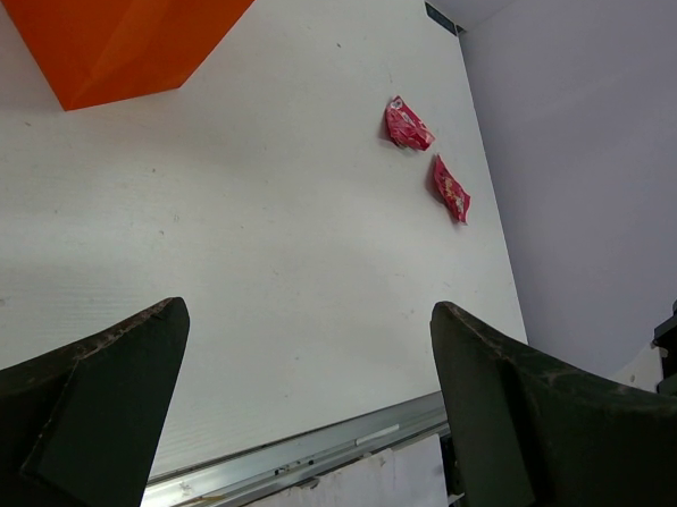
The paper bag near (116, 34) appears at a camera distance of 0.273 m.
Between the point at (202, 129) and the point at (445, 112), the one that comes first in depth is the point at (202, 129).
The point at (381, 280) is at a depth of 0.557 m.
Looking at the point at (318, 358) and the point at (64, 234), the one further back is the point at (318, 358).
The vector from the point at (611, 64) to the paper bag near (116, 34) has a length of 0.820 m.
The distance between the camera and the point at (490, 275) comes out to 0.766 m.
